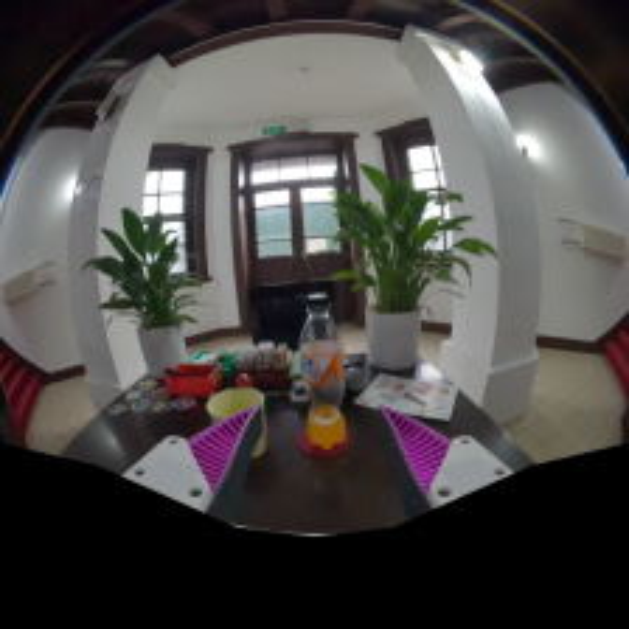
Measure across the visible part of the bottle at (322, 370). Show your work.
Physical size ≈ 5.8 cm
Edge pixels: (304, 370), (343, 370)
Apparent size = 343 - 304 = 39 px
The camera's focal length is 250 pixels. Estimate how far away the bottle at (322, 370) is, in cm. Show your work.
Depth = focal length * physical size / apparent size = 250 * 5.8 / 39 = 37.2 cm
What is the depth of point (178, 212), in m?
2.78
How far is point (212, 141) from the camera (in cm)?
269.7
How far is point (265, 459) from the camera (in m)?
0.32
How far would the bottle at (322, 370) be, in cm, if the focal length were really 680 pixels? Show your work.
Depth = focal length * physical size / apparent size = 680 * 5.8 / 39 = 101.1 cm
